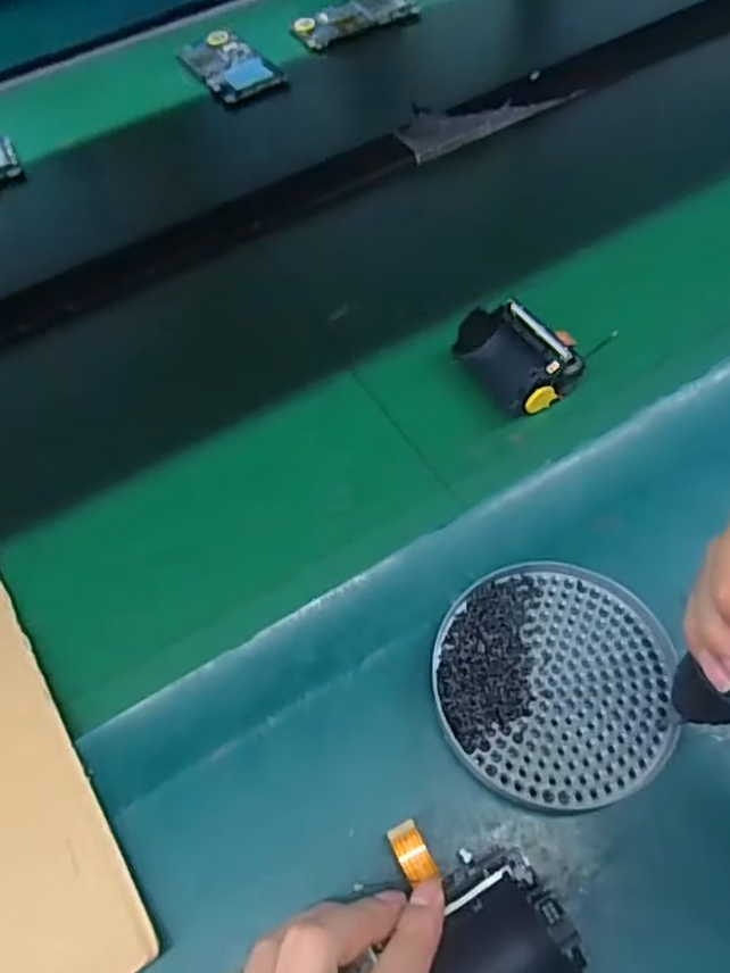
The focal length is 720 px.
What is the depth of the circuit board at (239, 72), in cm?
69.0
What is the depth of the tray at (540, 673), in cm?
35.2
